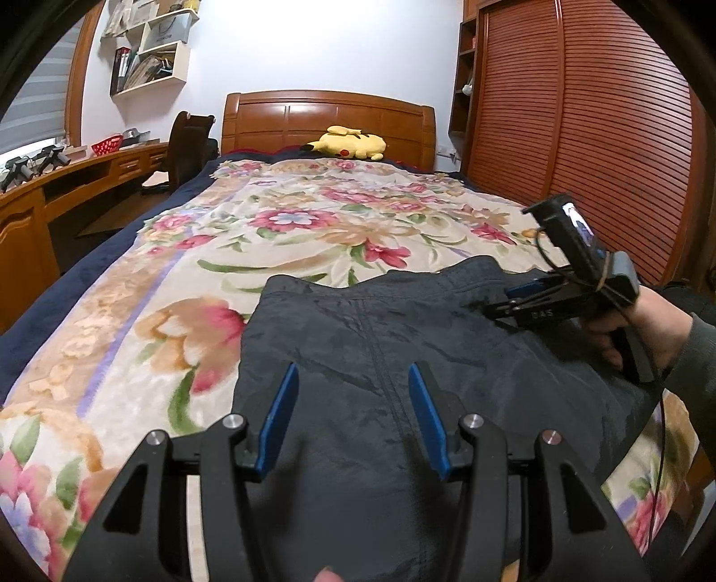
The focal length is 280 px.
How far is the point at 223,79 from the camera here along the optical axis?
49.68 inches

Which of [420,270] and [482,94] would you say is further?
[482,94]

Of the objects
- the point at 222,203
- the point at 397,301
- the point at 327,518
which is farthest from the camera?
the point at 222,203

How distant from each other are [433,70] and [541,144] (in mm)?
1177

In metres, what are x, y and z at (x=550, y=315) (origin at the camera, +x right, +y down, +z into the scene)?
(0.180, 0.017, 0.206)

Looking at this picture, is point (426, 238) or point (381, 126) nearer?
point (426, 238)

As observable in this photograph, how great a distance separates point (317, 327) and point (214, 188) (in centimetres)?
96.4

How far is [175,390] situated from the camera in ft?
0.66

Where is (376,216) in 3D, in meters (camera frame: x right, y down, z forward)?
(0.057, -0.212, 0.700)

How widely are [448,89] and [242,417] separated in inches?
92.27

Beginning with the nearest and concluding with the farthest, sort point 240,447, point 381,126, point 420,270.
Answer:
point 240,447 < point 420,270 < point 381,126

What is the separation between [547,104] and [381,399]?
4.730 feet

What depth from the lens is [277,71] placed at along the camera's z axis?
1.33 meters

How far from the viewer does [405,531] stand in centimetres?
9.8

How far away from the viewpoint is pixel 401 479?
124 millimetres

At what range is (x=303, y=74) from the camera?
1382mm

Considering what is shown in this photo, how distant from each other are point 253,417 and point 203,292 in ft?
1.02

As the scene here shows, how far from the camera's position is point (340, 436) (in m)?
0.15

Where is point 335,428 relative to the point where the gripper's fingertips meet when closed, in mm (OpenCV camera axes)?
(-11, 45, 24)

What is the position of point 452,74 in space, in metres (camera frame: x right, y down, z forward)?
(0.756, -1.727, 1.496)

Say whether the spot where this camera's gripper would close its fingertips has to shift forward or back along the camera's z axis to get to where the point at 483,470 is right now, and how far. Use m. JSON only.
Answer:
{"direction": "back", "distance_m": 0.077}

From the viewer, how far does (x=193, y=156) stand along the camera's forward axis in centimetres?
105.1

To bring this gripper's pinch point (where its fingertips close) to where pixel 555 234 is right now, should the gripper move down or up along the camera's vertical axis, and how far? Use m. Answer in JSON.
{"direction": "up", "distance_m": 0.090}

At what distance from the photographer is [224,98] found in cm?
135.1

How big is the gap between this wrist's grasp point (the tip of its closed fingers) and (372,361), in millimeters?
82

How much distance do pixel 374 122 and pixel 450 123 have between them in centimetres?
64.6

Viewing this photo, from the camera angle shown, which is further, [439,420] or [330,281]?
[330,281]
